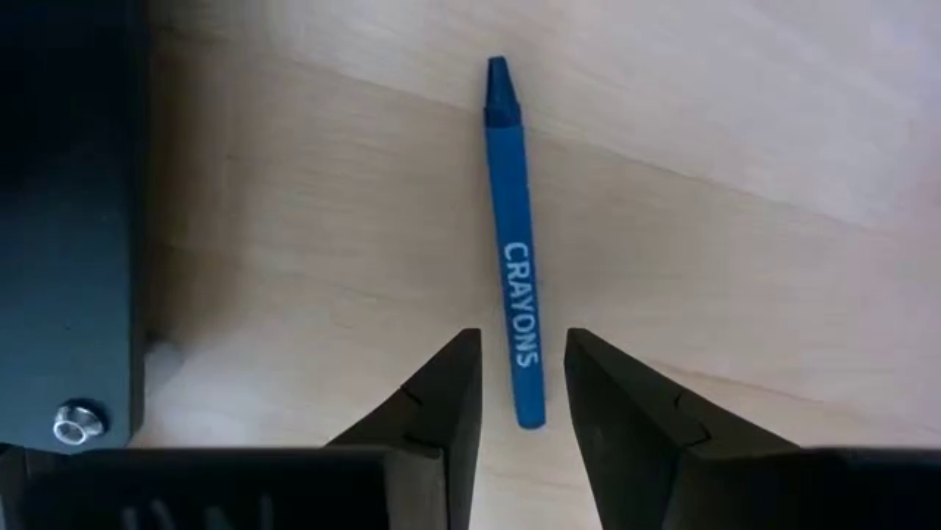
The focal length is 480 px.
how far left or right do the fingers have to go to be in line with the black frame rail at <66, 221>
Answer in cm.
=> 8.2 cm left.
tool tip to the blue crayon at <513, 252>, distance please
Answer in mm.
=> Approximately 23 mm.
